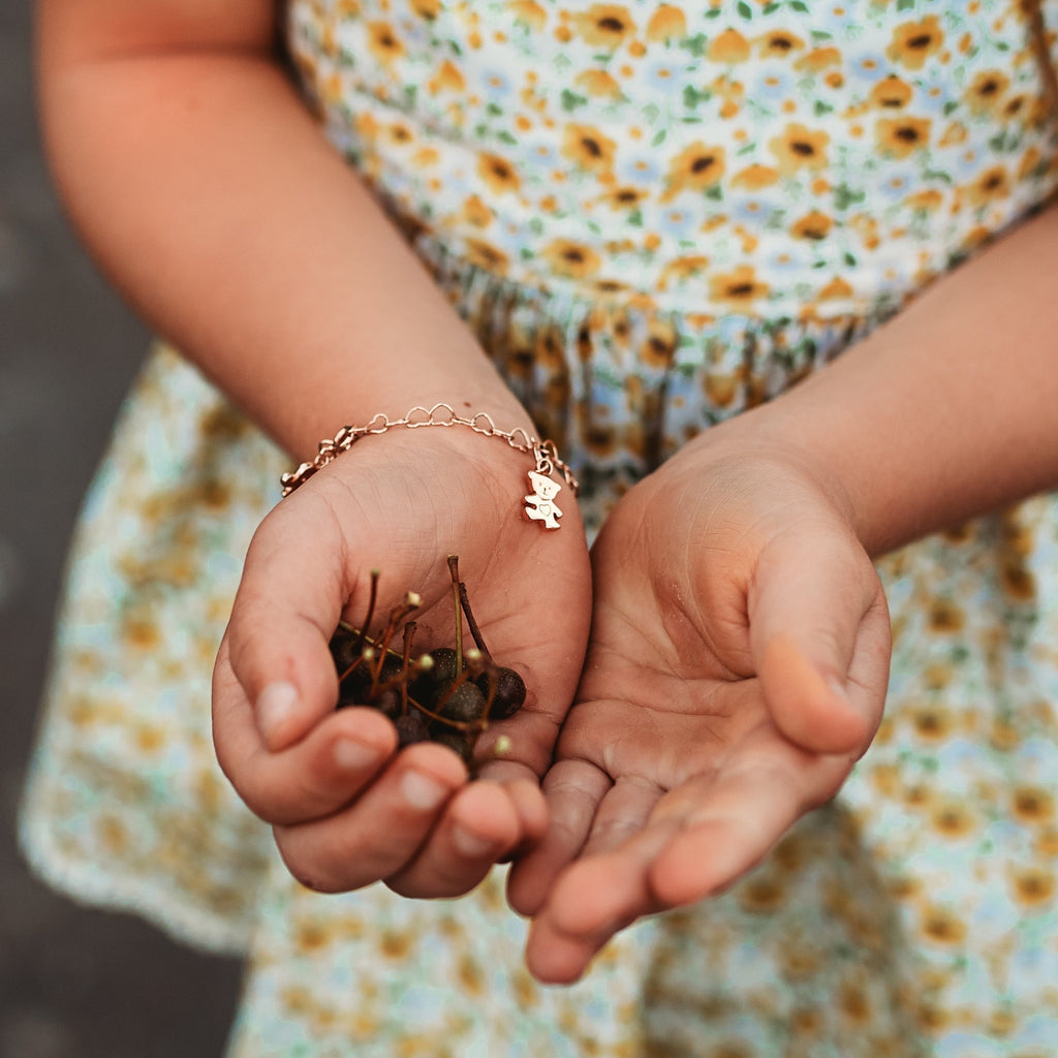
what is distance of the berry stem at (x=457, y=608) to the camera
=> About 297 mm.
What distance is the charm bracelet at (x=479, y=426) from the camera at?
=> About 322 mm.
Judge whether the spot at (x=963, y=465) lies more than 200 mm away from the camera.
=> Yep.
The berry cluster or the spot at (x=675, y=219): which one is nearer the camera?
=> The berry cluster.
Camera distance of the spot at (x=452, y=501)?
=> About 303 mm.
If I'm looking through this camera, how far away is the spot at (x=141, y=208)?
=> About 366 mm.
